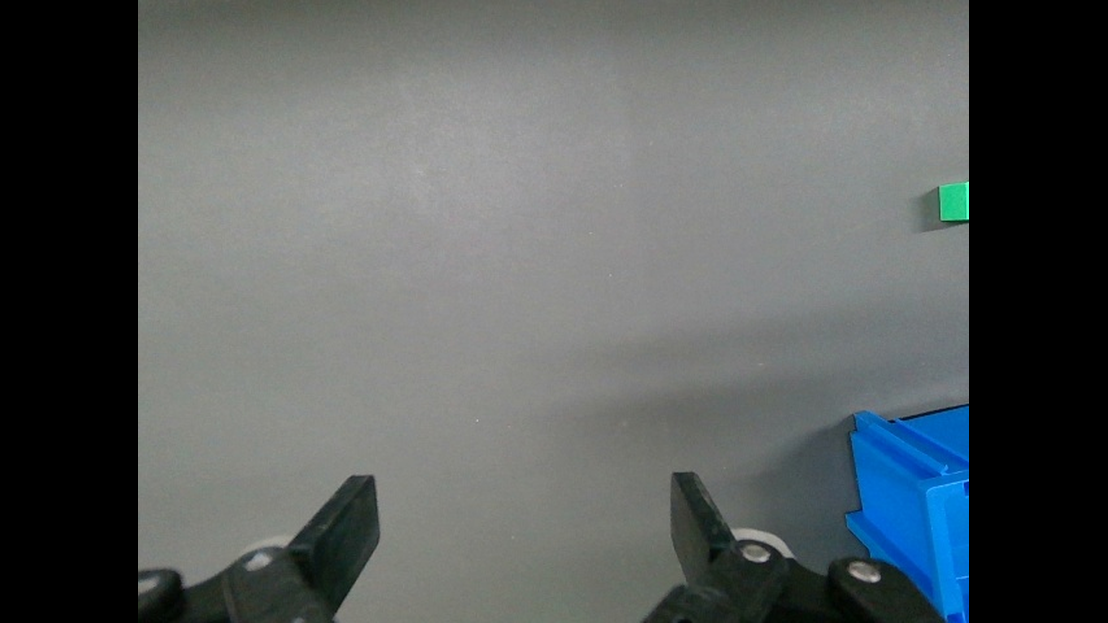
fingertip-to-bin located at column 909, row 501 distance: 0.430 metres
